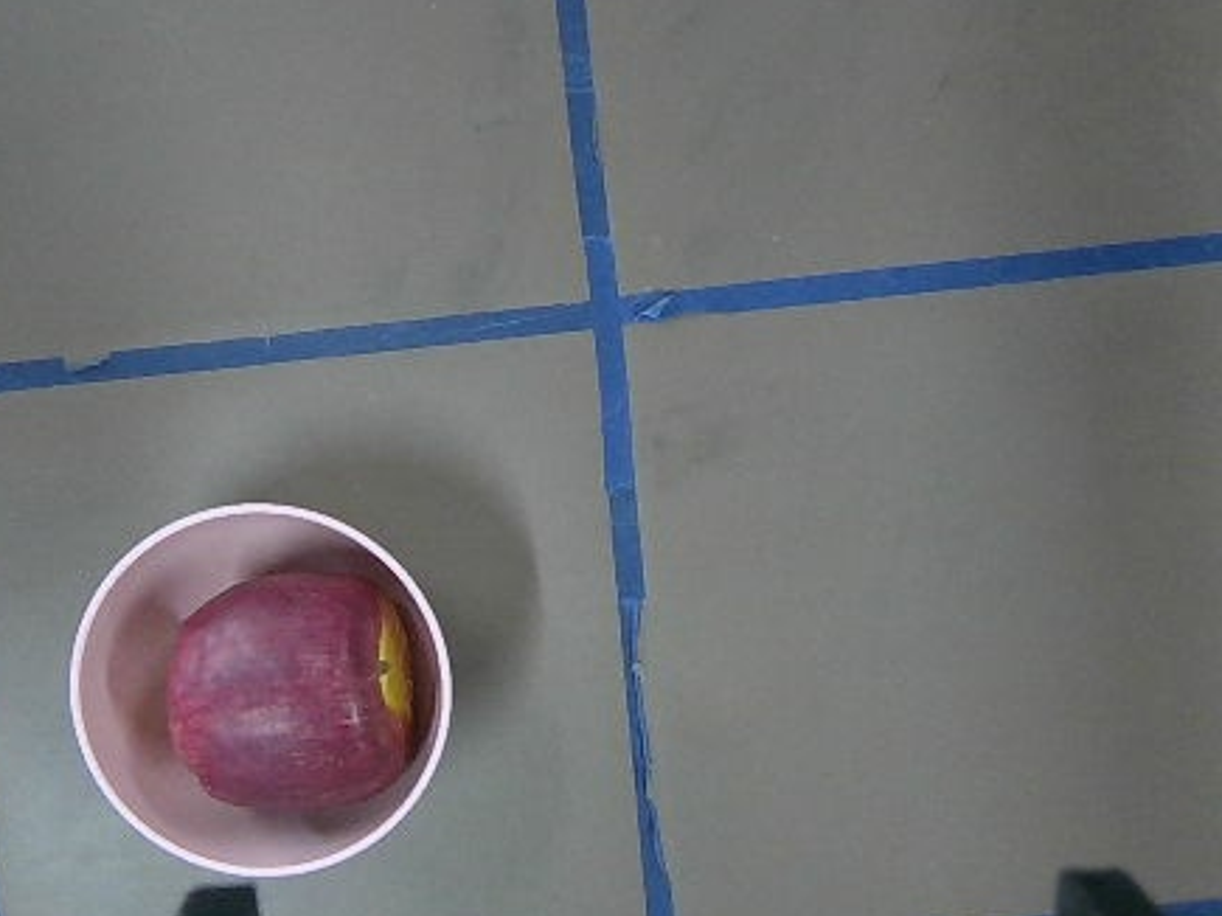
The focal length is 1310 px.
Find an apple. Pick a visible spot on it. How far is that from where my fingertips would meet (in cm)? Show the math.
Where the fingertips would meet: pixel (650, 909), depth: about 16.0 cm
Apple: pixel (287, 681), depth: about 39.7 cm
Ahead = object depth - fingertip depth = 39.7 - 16.0 = 23.7 cm
Right of the fingertips: about -9.2 cm
Down from the fingertips: about 1.6 cm
Distance = sqrt(ahead^2 + right^2 + down^2) = sqrt(23.7^2 + (-9.2)^2 + 1.6^2) = 25.5 cm
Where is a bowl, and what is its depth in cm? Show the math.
Position in the image: (226, 546)
Opposite edges: (261, 504), (261, 878)
Size in the image = 878 - 504 = 374 px
Physical size: about 11.9 cm
Distance = focal length * physical size / size in the image = 1310 * 11.9 / 374 = 41.7 cm
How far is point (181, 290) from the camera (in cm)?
45.0
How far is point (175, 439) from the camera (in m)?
0.455
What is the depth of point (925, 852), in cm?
46.7
